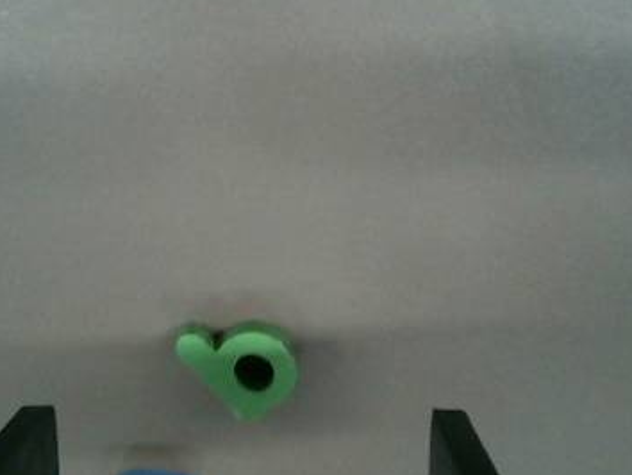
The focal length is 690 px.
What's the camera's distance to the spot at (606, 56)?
Around 18.1 cm.
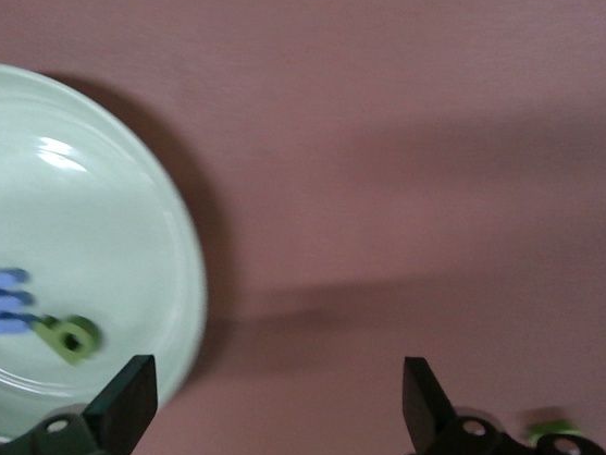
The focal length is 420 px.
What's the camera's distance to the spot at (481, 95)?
Around 19.2 cm.
